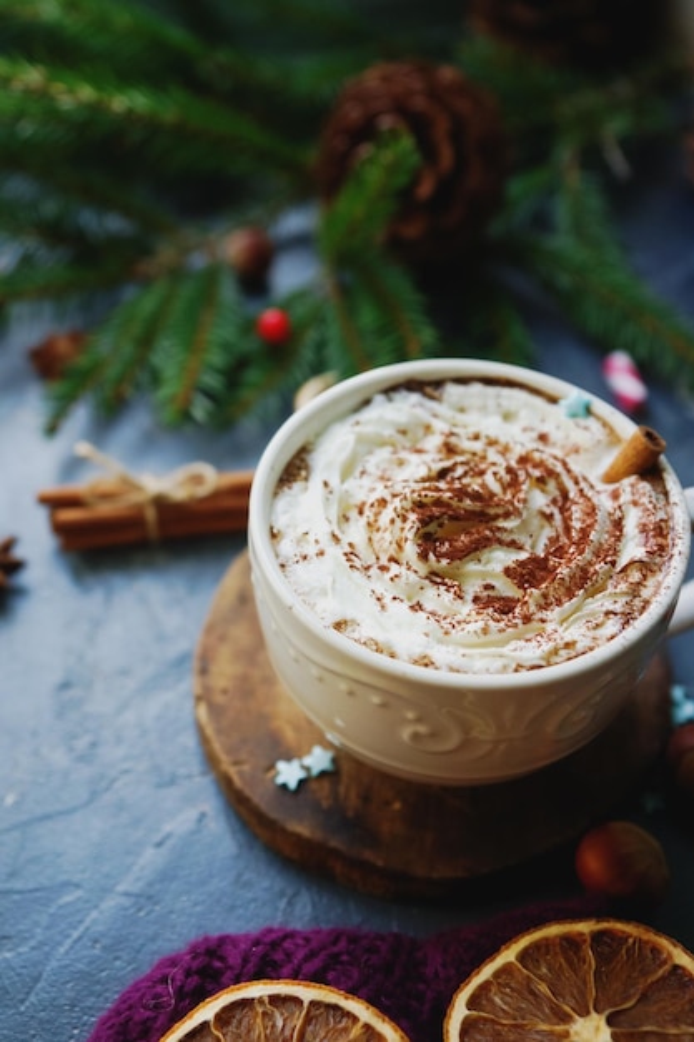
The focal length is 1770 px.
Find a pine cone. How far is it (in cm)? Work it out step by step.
Position in the image: (441, 148)
Opposite edges: (368, 69), (478, 240)
Size in the image = √((478 - 368)² + (240 - 69)²) = 203 px
Physical size ≈ 6.3 cm
Distance = focal length · physical size / size in the image = 1770 · 6.3 / 203 = 54.9 cm
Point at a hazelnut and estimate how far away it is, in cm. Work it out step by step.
Position in the image: (621, 863)
Opposite edges: (578, 844), (669, 879)
Size in the image = √((669 - 578)² + (879 - 844)²) = 97 px
Physical size ≈ 2.3 cm
Distance = focal length · physical size / size in the image = 1770 · 2.3 / 97 = 42.0 cm
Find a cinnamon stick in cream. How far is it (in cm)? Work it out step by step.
Position in the image: (636, 455)
Opposite edges: (606, 481), (659, 435)
Size in the image = √((659 - 606)² + (481 - 435)²) = 70 px
Physical size ≈ 1.7 cm
Distance = focal length · physical size / size in the image = 1770 · 1.7 / 70 = 43.0 cm
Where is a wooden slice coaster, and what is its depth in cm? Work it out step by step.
Position in the image: (388, 806)
Opposite edges: (202, 736), (608, 813)
Size in the image = √((608 - 202)² + (813 - 736)²) = 413 px
Physical size ≈ 10.1 cm
Distance = focal length · physical size / size in the image = 1770 · 10.1 / 413 = 43.3 cm
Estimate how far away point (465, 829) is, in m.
0.424
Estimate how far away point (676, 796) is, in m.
0.437
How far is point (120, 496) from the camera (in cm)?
49.4
